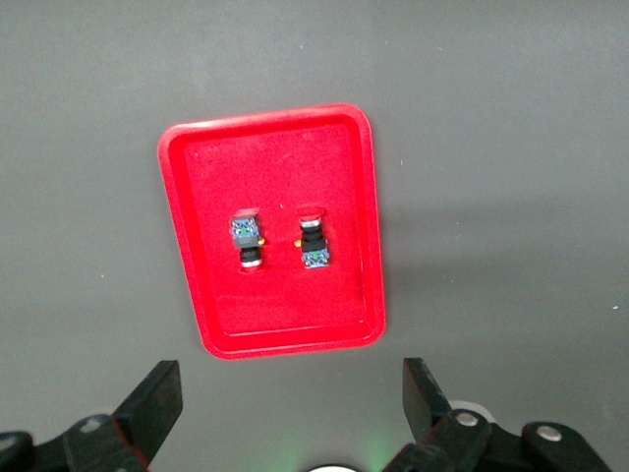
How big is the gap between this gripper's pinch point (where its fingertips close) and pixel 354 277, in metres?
0.39

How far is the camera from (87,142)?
1.610 ft

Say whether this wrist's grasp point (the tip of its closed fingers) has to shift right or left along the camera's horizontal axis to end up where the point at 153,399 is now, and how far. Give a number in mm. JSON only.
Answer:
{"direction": "left", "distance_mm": 44}

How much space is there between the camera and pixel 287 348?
21.77 inches

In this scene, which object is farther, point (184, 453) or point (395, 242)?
point (184, 453)

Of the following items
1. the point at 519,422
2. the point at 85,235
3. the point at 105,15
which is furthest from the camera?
the point at 519,422

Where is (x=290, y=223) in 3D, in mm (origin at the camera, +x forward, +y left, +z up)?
(523, 37, 23)

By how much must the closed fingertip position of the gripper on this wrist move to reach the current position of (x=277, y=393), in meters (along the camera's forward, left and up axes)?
(0.440, 0.053, -0.182)

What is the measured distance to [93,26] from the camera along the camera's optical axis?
0.45 metres

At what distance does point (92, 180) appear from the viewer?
505 millimetres

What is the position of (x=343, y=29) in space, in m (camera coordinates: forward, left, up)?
(0.453, -0.031, 0.253)

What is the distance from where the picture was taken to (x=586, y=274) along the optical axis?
54.4 centimetres

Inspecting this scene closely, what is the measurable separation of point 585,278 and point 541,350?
127mm

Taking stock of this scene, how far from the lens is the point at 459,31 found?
0.45 meters

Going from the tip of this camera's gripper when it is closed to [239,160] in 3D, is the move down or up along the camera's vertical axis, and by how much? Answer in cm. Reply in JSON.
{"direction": "up", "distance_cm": 16.6}

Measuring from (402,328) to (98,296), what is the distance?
45.1cm

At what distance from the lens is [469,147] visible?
0.49 meters

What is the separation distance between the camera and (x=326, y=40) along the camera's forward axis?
17.98 inches

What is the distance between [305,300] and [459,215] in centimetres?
24.7

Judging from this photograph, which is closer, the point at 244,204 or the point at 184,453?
the point at 244,204

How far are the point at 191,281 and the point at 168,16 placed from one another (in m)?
0.33

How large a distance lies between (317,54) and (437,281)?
345 mm

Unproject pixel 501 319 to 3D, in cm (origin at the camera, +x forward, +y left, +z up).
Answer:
(56.6, -27.5, -11.8)

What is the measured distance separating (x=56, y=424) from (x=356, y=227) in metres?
0.59

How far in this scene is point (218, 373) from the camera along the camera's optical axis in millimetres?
593

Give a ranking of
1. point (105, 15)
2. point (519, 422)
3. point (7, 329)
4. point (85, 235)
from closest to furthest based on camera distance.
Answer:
1. point (105, 15)
2. point (85, 235)
3. point (7, 329)
4. point (519, 422)
